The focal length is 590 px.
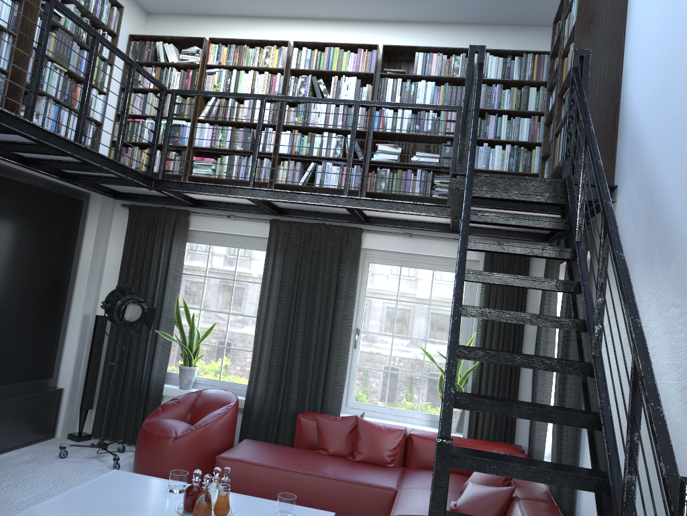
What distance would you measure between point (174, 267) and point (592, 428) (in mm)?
4629

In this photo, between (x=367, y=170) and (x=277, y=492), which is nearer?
(x=277, y=492)

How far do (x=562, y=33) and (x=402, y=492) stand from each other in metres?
3.53

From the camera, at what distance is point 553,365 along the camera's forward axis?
2409mm

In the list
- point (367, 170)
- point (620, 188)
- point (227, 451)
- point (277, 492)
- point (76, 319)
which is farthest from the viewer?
point (76, 319)

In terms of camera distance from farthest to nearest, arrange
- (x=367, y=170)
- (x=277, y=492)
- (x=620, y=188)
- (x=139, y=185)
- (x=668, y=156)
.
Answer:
(x=367, y=170) > (x=139, y=185) > (x=277, y=492) > (x=620, y=188) > (x=668, y=156)

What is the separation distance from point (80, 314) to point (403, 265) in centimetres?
327

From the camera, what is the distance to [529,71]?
547cm

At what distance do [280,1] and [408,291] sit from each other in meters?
3.14

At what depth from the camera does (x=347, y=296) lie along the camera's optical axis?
5637mm

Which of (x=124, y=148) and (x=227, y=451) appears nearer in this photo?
(x=227, y=451)

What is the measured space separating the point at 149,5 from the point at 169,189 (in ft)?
7.89

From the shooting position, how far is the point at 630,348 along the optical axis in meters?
1.92

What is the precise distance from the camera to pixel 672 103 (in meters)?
2.64

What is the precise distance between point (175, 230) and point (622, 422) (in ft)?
14.9

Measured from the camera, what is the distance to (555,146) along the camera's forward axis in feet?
13.6

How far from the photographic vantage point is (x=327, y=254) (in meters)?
5.75

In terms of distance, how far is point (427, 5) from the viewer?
18.5 feet

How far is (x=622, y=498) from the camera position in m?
1.80

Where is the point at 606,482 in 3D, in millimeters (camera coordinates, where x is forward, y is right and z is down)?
(1977, 876, 823)

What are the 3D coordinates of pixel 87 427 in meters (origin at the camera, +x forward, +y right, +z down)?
(6.05, -2.61, 1.97)

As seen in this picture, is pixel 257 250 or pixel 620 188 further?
pixel 257 250

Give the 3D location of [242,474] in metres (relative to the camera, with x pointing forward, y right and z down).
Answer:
(4.61, -0.78, 1.86)
